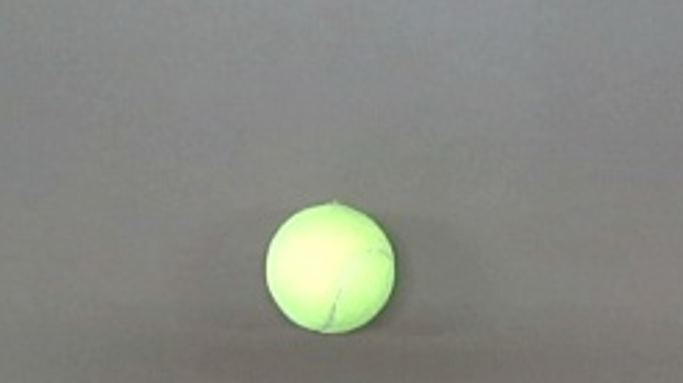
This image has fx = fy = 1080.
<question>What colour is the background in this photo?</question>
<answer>The background is grey.</answer>
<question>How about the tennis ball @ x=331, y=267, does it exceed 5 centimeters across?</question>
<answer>Yep</answer>
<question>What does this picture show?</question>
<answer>The picture shows a single bright yellow-green tennis ball on a plain grey surface.</answer>
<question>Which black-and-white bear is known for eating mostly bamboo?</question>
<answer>The giant panda is known for eating mostly bamboo.</answer>
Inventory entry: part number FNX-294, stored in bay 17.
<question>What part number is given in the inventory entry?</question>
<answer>The part number is FNX-294.</answer>
